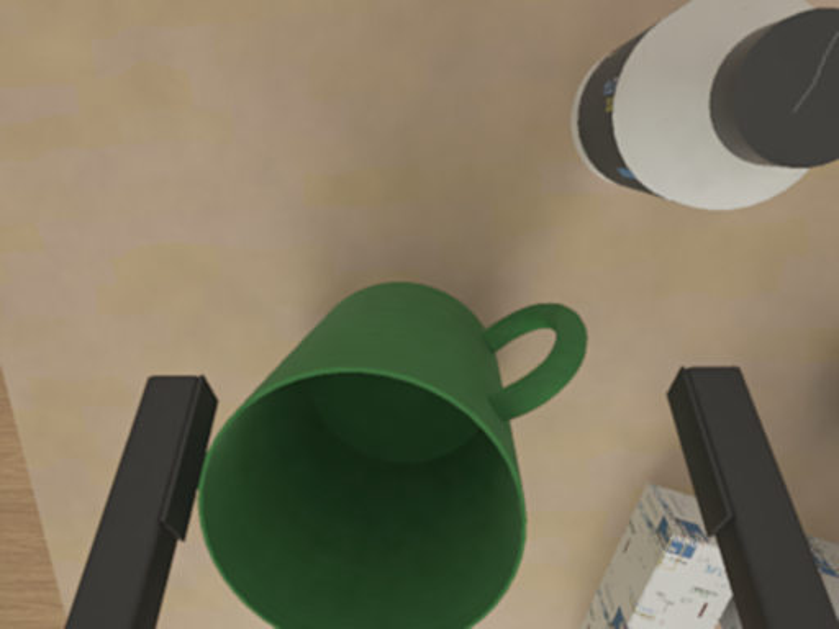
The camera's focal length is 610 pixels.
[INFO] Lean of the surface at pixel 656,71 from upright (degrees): 30°
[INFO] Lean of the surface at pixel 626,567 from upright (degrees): 0°
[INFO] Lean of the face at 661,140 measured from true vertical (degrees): 30°
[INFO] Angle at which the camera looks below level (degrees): 74°
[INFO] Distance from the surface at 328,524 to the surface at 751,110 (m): 0.192 meters
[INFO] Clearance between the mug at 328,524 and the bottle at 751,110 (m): 0.044 meters
